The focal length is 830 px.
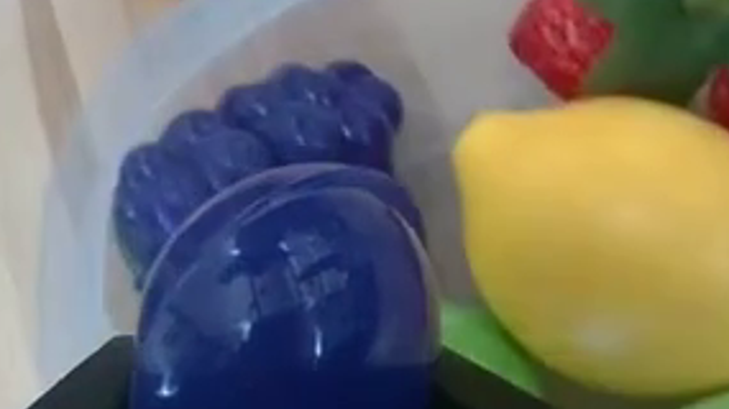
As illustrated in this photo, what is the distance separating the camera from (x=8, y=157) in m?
0.24

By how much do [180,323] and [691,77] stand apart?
3.72 inches

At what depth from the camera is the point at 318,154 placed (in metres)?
0.15

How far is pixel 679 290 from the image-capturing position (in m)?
0.12

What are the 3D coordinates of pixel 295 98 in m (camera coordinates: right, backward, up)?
(-0.013, -0.157, 0.020)

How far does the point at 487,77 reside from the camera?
18.0cm

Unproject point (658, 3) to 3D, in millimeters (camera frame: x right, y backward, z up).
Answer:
(43, -139, 31)

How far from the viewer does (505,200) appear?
0.13 metres

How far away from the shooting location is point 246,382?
77 millimetres

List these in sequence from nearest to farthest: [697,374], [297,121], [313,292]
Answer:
[313,292]
[697,374]
[297,121]

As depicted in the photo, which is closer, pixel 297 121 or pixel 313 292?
pixel 313 292

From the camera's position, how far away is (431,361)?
9.0cm

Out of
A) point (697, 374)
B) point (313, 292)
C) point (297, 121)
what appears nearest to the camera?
point (313, 292)

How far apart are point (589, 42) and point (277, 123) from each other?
53mm

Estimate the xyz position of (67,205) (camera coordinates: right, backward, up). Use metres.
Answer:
(-0.084, -0.227, 0.000)

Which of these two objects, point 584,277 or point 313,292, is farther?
point 584,277

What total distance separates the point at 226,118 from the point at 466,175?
0.153ft

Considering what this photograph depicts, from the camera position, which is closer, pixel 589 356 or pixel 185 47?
pixel 589 356

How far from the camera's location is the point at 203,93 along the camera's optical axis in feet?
0.55

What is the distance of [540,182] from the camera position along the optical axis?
0.425 ft

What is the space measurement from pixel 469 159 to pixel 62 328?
136 millimetres

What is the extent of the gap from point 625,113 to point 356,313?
0.07 meters

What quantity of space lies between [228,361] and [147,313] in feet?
0.04
